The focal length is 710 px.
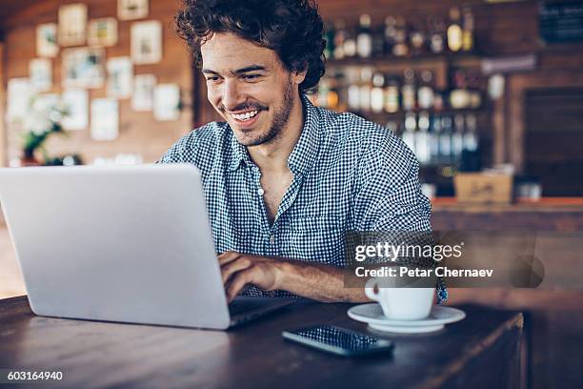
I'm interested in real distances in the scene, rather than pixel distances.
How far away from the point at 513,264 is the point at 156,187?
8.91 feet

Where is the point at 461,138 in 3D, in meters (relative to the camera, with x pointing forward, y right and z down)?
(5.45, 1.31, -0.43)

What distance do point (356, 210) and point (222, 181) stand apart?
1.20 feet

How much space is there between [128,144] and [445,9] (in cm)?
318

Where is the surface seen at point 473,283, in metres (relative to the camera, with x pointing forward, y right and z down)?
(3.26, 0.84, 0.41)

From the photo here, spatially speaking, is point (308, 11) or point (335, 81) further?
point (335, 81)

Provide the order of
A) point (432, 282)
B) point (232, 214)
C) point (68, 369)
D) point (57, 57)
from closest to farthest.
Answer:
point (68, 369) → point (432, 282) → point (232, 214) → point (57, 57)

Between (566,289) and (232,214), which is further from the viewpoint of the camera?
(566,289)

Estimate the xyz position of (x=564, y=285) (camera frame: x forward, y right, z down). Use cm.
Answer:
(326, 126, 42)

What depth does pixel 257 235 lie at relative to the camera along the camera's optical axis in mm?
1806

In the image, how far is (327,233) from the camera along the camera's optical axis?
1777 millimetres

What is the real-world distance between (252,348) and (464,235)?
2627mm

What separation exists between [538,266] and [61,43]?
540 cm

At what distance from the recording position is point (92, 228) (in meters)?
1.15

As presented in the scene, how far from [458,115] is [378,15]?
1127 mm

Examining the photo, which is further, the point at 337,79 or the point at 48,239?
the point at 337,79

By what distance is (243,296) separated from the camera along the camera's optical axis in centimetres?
146

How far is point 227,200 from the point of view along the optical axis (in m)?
1.86

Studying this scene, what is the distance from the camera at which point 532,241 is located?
3.46 meters

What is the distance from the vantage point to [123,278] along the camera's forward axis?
46.3 inches

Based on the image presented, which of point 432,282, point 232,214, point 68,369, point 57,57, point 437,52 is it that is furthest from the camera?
point 57,57

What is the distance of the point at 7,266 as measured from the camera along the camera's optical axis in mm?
4078

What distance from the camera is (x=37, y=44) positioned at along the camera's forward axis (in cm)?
717
